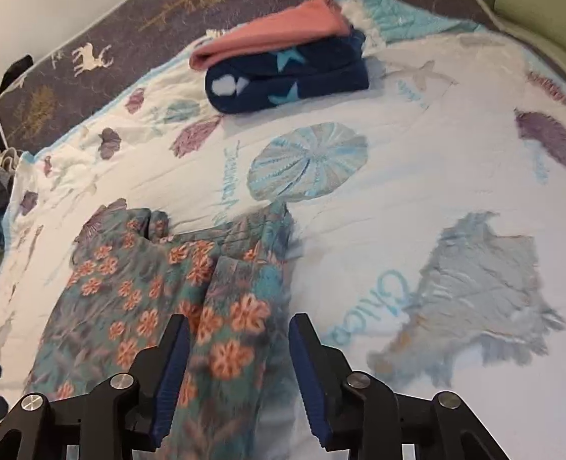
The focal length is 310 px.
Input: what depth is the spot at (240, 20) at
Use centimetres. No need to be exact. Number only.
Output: 76
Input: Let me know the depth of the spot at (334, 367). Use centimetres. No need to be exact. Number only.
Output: 9
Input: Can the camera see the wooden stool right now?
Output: nope
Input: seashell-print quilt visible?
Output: yep
